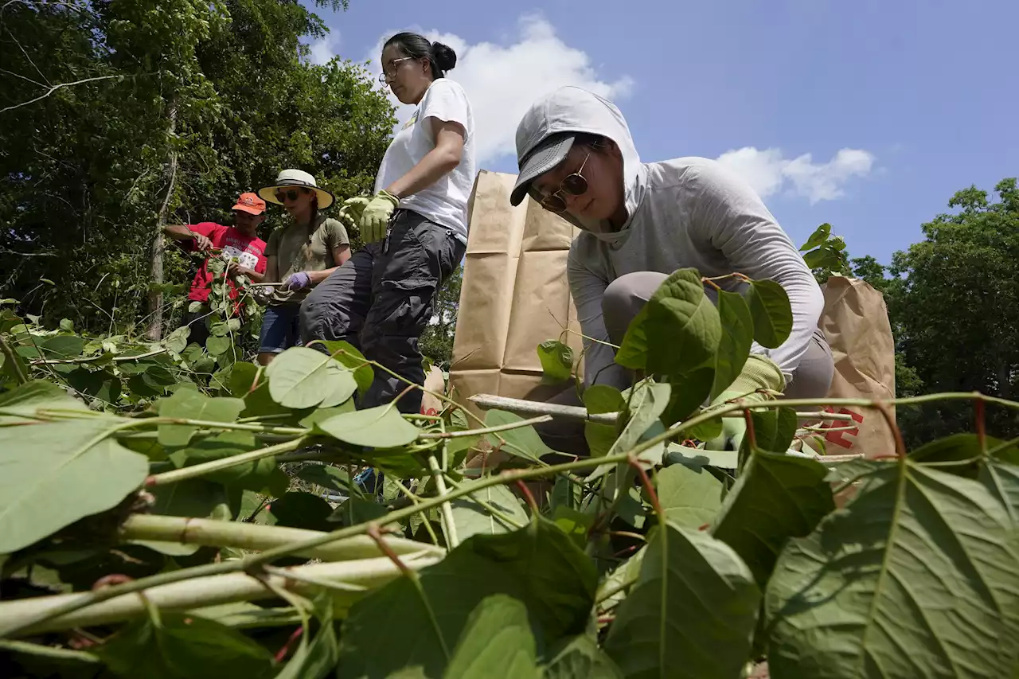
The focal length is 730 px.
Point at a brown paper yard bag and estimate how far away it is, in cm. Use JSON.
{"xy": [510, 294], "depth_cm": 231.8}
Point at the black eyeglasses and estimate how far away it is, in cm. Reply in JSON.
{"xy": [568, 189], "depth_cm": 133.6}
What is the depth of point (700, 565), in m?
0.47
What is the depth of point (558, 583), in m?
0.49
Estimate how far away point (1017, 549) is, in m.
0.47
